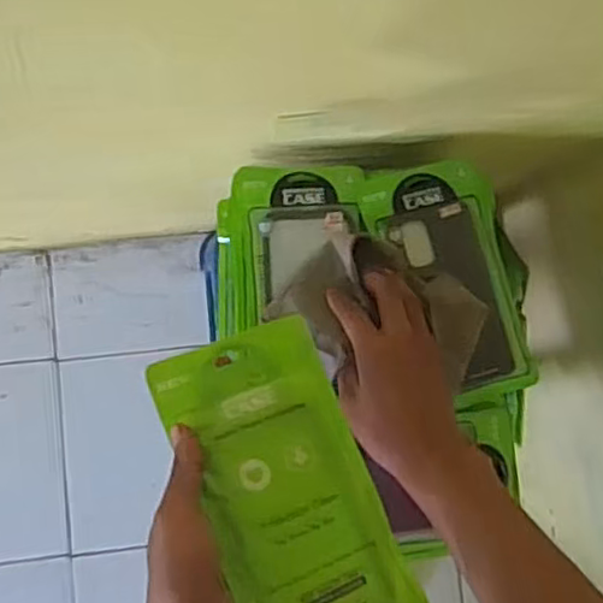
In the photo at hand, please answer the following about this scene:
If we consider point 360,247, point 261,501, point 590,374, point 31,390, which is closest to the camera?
point 261,501

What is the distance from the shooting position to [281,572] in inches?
18.99

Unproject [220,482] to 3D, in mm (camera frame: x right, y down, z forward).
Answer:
(-50, 113, 501)

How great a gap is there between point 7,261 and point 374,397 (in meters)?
0.89

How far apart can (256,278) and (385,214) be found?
0.413 ft

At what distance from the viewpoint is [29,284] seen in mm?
1273

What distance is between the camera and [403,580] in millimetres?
495

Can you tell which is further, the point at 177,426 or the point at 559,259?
the point at 559,259

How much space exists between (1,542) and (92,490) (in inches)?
6.86

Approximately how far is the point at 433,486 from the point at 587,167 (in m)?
0.47

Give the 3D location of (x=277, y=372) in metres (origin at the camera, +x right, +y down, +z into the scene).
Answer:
(-0.016, 0.048, 0.535)

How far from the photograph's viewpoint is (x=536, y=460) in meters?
1.11

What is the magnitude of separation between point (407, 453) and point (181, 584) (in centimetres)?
17.7

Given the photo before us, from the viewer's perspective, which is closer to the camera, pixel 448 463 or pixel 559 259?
pixel 448 463

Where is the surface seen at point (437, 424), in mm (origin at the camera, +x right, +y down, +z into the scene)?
(96, 86, 547)

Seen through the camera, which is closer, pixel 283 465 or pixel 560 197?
pixel 283 465

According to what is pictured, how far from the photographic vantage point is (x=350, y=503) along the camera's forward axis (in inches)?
19.89

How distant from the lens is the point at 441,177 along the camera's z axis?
0.69 metres

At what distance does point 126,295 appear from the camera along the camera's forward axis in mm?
1287

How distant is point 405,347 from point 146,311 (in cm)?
79.3

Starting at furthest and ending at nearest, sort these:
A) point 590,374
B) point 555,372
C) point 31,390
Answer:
point 31,390 → point 555,372 → point 590,374

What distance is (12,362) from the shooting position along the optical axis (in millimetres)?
1284

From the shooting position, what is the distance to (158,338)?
130.1cm
